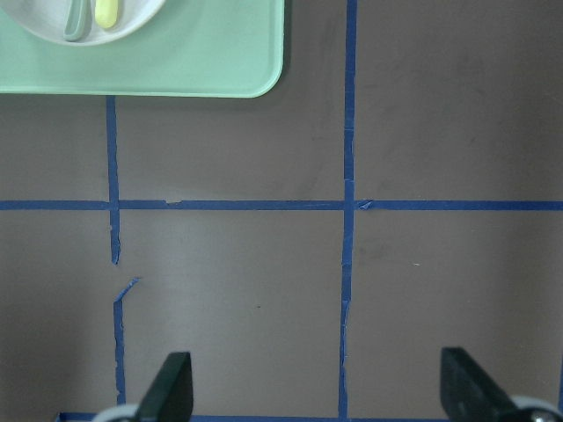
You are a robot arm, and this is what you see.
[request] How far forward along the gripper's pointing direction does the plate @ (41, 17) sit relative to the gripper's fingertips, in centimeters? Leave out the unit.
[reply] 26
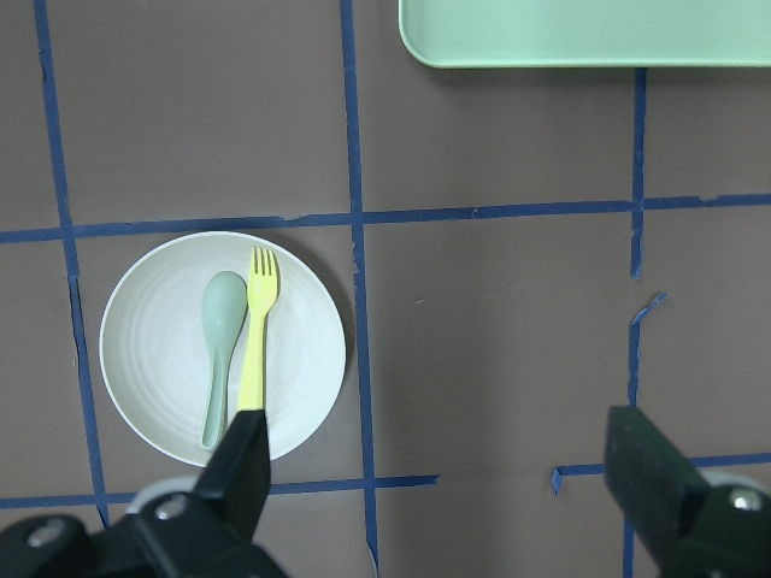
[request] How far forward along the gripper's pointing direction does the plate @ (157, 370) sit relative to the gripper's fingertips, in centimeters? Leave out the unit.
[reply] 30
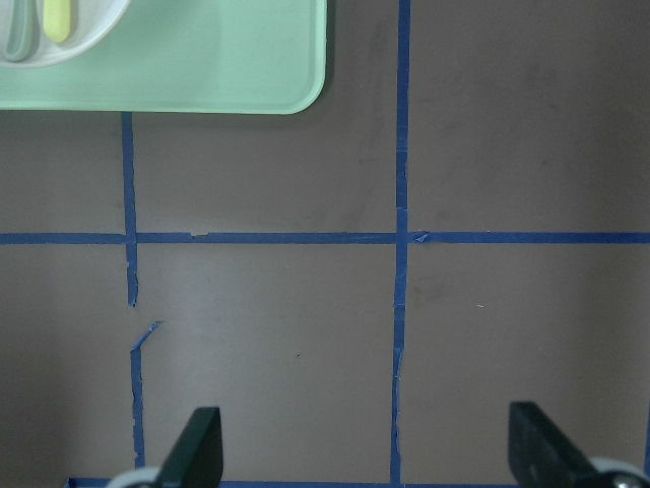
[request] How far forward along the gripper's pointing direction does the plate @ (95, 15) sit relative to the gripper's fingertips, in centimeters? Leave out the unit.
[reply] 26
